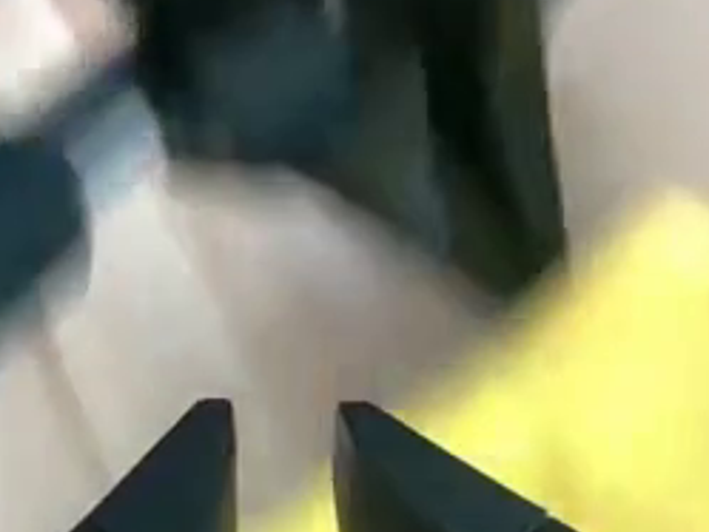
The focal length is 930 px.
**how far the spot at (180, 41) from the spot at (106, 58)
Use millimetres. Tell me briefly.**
The distance of the spot at (180, 41) from the spot at (106, 58) is about 15 millimetres.

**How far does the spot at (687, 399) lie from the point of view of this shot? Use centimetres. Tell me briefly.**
Along the camera's viewing axis, the spot at (687, 399) is 15.1 centimetres out.

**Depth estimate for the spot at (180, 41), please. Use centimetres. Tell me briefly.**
Seen from the camera, the spot at (180, 41) lies at a depth of 14.0 centimetres.

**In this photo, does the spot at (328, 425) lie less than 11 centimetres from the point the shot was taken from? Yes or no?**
No

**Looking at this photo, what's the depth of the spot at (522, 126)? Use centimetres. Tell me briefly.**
The spot at (522, 126) is at a depth of 16.5 centimetres.

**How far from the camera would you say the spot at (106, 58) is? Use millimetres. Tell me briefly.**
Looking through the camera, the spot at (106, 58) is about 147 millimetres away.

